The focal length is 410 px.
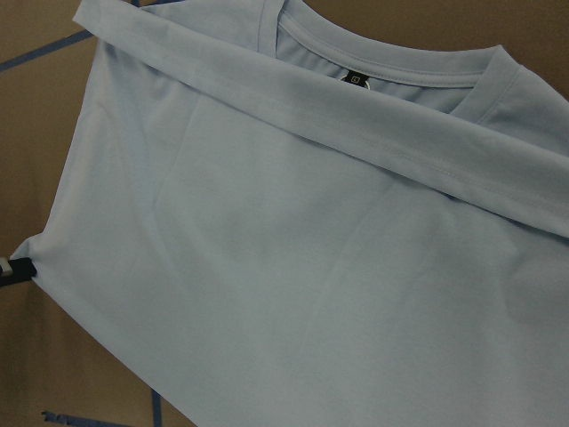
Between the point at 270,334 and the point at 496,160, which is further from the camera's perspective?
the point at 270,334

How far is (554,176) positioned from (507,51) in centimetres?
8.4

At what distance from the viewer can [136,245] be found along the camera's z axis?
38.2cm

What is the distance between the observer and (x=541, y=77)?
25.1 cm

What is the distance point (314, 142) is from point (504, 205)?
0.14 m

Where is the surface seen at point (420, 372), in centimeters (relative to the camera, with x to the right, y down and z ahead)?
(9.2, 10.9, 28.0)

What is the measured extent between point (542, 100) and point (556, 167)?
0.140ft

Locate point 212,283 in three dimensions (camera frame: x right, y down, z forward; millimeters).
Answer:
(-62, 60, 349)

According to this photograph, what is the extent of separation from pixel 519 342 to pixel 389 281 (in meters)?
0.09

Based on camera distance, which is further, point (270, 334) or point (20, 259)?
point (20, 259)

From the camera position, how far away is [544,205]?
252 millimetres

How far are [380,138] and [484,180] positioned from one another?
0.240 ft

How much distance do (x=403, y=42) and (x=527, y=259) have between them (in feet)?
0.55

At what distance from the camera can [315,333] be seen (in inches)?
12.20

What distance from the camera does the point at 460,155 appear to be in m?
0.27

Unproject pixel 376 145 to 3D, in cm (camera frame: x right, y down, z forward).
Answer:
(6.5, -4.8, 29.4)

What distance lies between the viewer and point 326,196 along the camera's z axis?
1.008ft

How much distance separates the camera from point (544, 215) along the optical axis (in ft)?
0.83

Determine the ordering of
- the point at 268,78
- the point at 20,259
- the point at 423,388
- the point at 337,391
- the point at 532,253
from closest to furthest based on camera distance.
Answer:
the point at 532,253
the point at 423,388
the point at 337,391
the point at 268,78
the point at 20,259

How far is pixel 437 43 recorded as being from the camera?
0.911 feet

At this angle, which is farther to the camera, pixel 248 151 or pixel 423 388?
pixel 248 151

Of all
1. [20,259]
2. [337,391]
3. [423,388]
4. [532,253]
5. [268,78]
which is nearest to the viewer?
[532,253]

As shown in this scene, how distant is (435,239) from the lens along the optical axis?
0.28m
